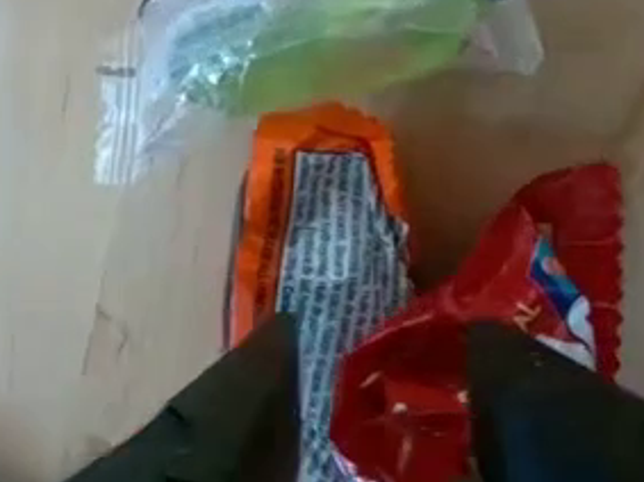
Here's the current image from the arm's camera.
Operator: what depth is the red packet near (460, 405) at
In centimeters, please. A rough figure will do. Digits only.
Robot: 10
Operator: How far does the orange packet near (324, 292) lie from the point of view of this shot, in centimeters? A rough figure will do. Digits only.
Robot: 11
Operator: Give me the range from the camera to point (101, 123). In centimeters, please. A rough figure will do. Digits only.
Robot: 14
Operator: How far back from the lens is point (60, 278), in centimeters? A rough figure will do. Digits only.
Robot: 16
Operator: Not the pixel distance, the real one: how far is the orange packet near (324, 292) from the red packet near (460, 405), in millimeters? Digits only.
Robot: 25
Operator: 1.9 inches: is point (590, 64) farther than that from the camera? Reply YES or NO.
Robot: YES
